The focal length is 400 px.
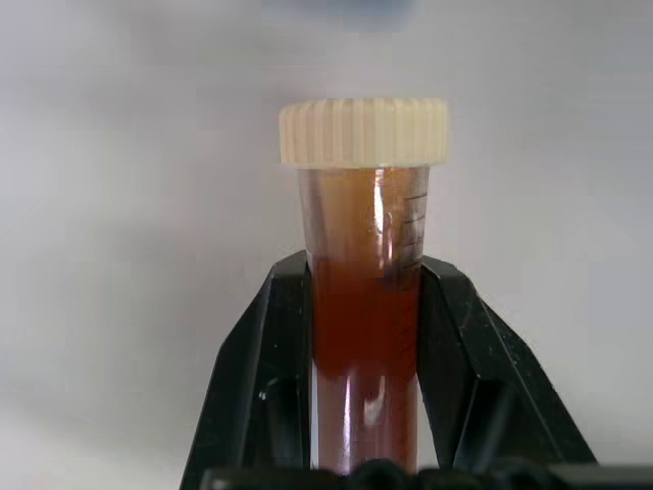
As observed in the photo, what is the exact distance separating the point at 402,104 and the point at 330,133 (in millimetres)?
13

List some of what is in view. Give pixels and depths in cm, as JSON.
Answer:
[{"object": "cream cap", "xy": [364, 135], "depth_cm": 6.9}]

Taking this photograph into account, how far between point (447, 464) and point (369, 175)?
2.10 inches

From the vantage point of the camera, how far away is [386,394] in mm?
85

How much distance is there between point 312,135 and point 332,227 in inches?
0.68

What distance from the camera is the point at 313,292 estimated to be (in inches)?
3.26

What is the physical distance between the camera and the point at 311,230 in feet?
0.266

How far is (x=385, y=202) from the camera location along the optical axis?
7.4 centimetres

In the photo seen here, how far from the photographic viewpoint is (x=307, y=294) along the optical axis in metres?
0.078

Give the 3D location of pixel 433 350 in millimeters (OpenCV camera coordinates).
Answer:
(21, 20, 78)

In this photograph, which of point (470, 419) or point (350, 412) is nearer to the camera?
point (470, 419)

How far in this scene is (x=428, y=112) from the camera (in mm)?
72

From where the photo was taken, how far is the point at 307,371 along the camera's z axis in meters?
0.064

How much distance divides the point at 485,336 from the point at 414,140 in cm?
3.6

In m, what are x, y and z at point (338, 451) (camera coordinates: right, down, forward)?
(0.003, 0.047, 0.091)

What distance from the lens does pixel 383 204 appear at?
0.074 m
